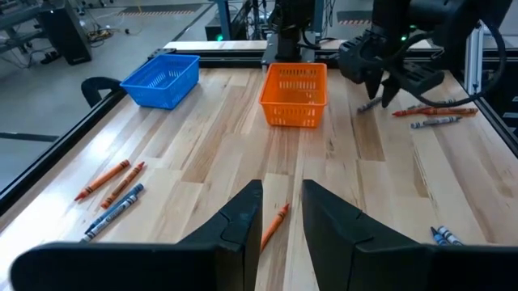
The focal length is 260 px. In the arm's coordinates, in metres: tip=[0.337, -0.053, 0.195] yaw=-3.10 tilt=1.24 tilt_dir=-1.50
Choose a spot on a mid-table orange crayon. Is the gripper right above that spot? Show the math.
Mid-table orange crayon: at (275, 225)
Where the gripper would land: below the picture
Error right in the picture ≈ -0.008 m
Error up in the picture ≈ 0.118 m
Picture right, in the arm's axes = (cos(yaw), sin(yaw)) = (cos(-3.10), sin(-3.10)) = (-0.999, -0.042)
Picture up, in the arm's axes = (-sin(yaw), cos(yaw)) = (0.042, -0.999)
Move = error right × picture right + error up × picture up = -0.008 × (-0.999, -0.042) + 0.118 × (0.042, -0.999) = (0.013, -0.118) m
Goal = tip + move = (0.337, -0.053) + (0.013, -0.118) = (0.350, -0.171) m
Distance to move = √(0.013² + (-0.118)²) = 0.119 m
Lined up (within 0.02 m)? 0.119 ≥ 0.02, so no
